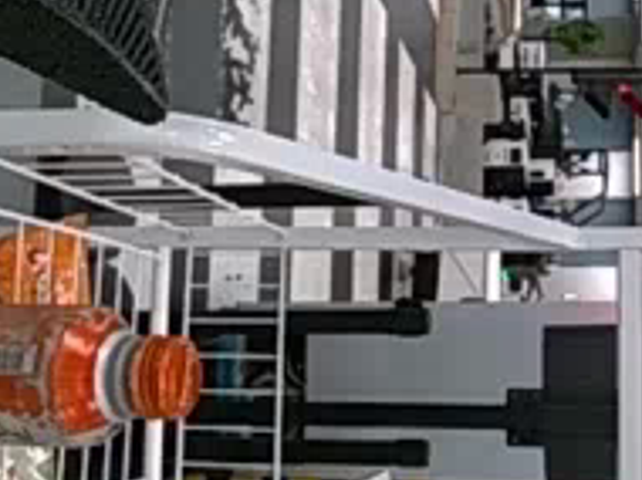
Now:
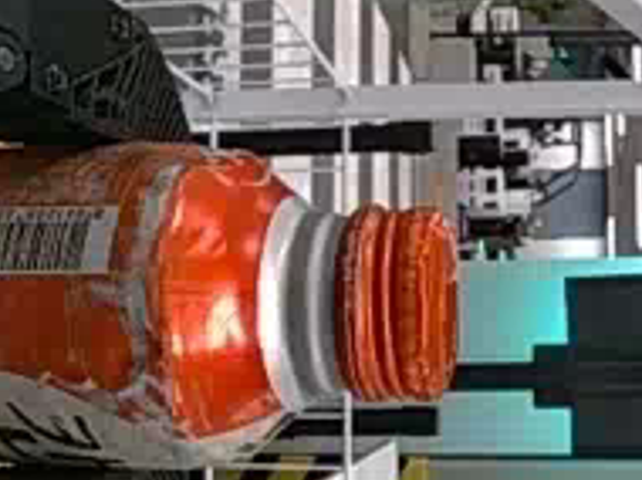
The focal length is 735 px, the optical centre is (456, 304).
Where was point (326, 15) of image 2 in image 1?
[352, 57]
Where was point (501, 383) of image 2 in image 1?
[478, 422]
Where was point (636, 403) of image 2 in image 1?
[602, 444]
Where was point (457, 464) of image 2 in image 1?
out of view
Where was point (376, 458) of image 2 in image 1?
out of view
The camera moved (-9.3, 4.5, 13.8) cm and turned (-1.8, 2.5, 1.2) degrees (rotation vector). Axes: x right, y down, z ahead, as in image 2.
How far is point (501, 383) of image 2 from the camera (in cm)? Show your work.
Same point in image 1: (478, 422)
Lens distortion: small
With the camera's turn undone = (478, 422) rotated by (1.8, -2.5, -1.2) degrees = (448, 398)
Shift in x = 448 - 501 = -53 px
Pixels from centre = 448 - 456 = -8 px
Depth = (focal length * move right - pixels from centre * move ahead) / shift = (735 * (-9.3) - (-8) * 13.8) / (-53) = (-6835.5 - (-110.4)) / (-53) = -6725.1 / (-53) = 126.9 cm
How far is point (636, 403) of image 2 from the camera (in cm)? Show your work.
Same point in image 1: (602, 444)
Lens distortion: small
With the camera's turn undone = (602, 444) rotated by (1.8, -2.5, -1.2) degrees = (571, 417)
Shift in x = 571 - 636 = -65 px
Pixels from centre = 571 - 456 = 115 px
Depth = (focal length * move right - pixels from centre * move ahead) / shift = (735 * (-9.3) - 115 * 13.8) / (-65) = (-6835.5 - 1587) / (-65) = -8422.5 / (-65) = 129.6 cm
